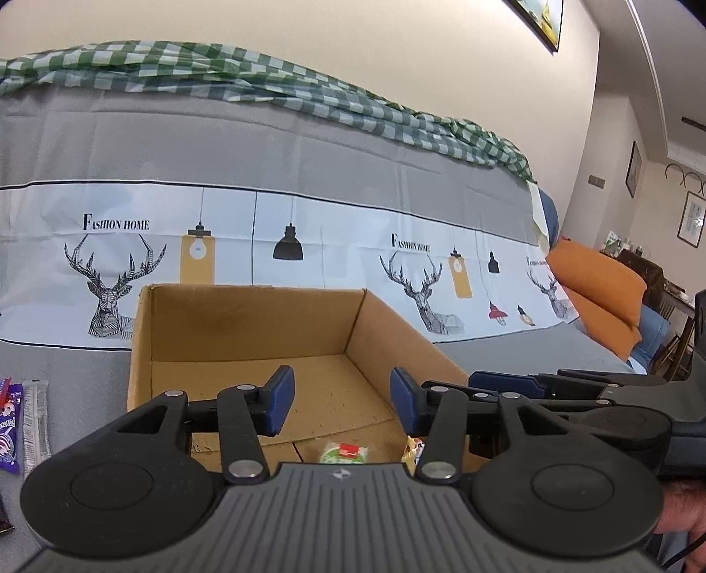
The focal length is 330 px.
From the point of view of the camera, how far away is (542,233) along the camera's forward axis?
3.680 feet

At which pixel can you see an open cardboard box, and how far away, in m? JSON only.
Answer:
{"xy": [247, 326], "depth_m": 0.369}

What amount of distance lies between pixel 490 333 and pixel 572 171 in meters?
1.506

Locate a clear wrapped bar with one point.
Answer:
(35,419)

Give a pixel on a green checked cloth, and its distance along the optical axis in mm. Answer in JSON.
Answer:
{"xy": [221, 75], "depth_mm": 456}

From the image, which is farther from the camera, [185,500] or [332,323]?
[332,323]

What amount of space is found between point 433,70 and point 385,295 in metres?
0.741

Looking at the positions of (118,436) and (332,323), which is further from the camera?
(332,323)

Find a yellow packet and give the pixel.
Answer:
[413,450]

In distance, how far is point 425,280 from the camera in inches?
28.83

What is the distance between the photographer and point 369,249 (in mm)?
673

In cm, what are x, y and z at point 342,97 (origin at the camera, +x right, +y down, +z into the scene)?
(-0.4, -41.3, 59.8)

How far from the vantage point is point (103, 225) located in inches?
16.58

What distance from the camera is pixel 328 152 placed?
0.616 meters

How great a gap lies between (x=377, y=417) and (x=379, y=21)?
0.960 metres

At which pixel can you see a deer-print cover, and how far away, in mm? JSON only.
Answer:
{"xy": [309, 238], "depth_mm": 609}

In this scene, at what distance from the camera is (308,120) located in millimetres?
579

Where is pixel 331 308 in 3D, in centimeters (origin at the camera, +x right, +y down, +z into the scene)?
(-1.6, 1.7, 41.2)

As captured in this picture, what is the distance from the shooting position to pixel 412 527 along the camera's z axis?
4.5cm

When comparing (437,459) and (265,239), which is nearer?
(437,459)

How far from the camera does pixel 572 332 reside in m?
0.837

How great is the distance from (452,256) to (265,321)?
1.878 feet
